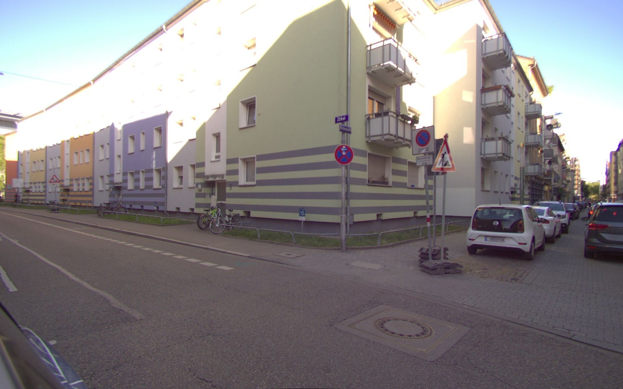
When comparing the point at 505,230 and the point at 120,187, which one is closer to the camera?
the point at 505,230

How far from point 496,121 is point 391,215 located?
11973mm

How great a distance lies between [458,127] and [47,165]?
47575 mm

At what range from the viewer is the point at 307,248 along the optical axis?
32.9 ft

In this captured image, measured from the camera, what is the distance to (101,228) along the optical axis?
1713 cm

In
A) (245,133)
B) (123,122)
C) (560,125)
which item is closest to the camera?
(245,133)

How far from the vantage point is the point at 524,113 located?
30.1 meters

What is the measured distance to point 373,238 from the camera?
11.9 meters

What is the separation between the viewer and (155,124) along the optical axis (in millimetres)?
22158

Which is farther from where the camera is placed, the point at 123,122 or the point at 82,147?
the point at 82,147

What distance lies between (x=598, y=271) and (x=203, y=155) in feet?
54.6

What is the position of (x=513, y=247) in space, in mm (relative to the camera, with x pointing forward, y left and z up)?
(8518, -5451, -1378)

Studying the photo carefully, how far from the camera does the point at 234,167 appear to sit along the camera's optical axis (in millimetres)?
15967

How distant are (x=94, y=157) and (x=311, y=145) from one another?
27.5m

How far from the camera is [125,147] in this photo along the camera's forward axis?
84.4 ft

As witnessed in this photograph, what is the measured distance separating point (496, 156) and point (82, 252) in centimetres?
1916

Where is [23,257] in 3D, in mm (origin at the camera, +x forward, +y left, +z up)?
(8543, 7474, -1659)

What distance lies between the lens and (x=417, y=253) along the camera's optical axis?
9.75 meters

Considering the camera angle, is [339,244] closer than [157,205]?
Yes

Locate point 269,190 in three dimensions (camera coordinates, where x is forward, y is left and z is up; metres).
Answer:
(14.26, 1.64, 0.14)

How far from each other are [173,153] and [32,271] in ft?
47.1

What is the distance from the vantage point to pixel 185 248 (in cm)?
1102

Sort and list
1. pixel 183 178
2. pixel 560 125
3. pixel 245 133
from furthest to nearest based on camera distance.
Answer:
pixel 560 125
pixel 183 178
pixel 245 133
